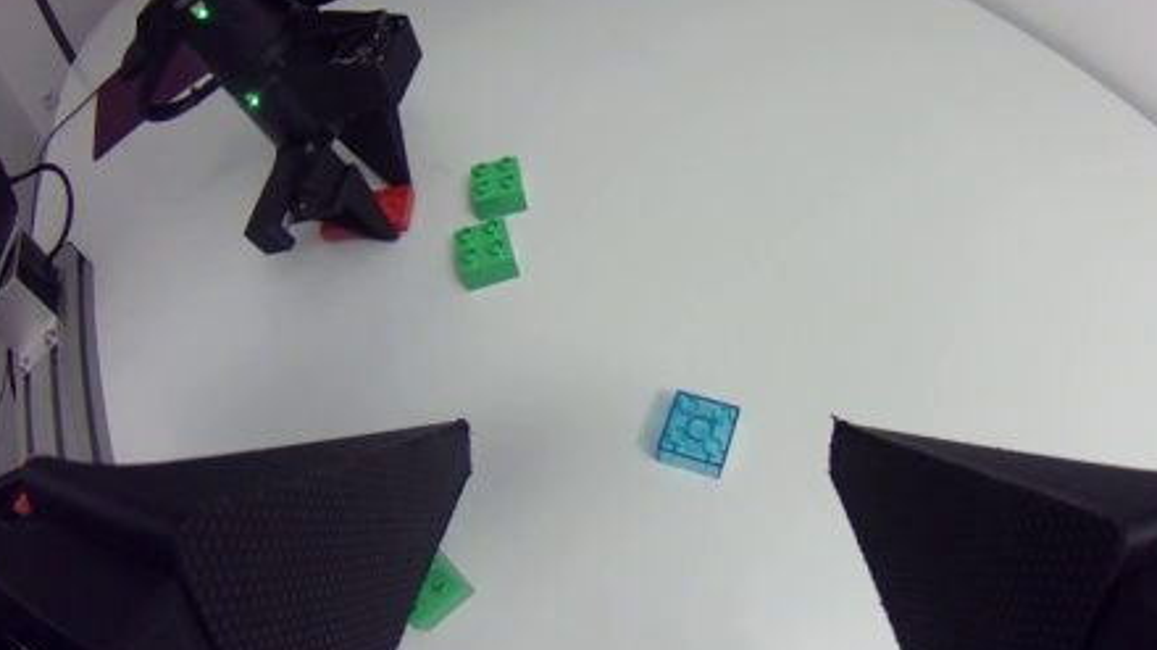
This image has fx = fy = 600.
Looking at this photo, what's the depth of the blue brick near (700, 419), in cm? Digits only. 26.8
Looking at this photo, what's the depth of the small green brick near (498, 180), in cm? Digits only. 35.5
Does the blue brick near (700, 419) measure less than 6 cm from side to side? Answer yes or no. yes
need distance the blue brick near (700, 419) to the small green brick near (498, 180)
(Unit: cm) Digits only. 19.2
